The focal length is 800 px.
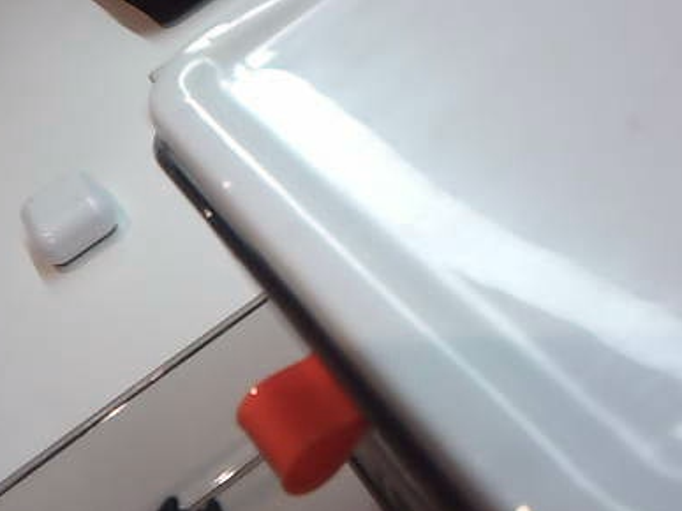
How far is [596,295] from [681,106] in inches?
1.13

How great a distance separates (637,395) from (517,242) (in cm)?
2.2

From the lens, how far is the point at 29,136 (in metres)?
0.505

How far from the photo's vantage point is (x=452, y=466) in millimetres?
77

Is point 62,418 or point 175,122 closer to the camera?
point 175,122

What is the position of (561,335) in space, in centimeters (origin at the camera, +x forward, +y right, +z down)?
(8.1, 2.1, 0.8)

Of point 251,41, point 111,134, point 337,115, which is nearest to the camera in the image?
point 337,115

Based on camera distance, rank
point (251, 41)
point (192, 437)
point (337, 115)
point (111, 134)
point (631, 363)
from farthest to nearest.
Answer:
point (111, 134) > point (192, 437) > point (251, 41) > point (337, 115) > point (631, 363)

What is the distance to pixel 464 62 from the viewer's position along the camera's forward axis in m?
0.117

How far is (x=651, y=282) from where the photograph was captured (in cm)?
8.2

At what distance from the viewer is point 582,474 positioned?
0.234ft

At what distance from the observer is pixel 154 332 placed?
13.33 inches

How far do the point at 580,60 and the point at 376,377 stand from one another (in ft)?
0.171

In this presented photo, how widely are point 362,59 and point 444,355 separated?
6.0 cm

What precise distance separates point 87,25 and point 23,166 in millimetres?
167

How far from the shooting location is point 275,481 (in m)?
0.269

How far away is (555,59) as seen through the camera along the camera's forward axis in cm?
11.0

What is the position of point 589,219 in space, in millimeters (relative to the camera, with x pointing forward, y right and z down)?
(90, 27, -4)

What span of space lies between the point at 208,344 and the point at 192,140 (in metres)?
0.204

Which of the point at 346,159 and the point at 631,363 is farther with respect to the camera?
the point at 346,159

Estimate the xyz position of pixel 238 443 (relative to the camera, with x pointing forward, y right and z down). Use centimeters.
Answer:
(28.4, -3.6, 6.6)

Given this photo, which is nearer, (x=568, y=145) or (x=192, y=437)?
(x=568, y=145)

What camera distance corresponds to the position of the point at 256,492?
26.9cm
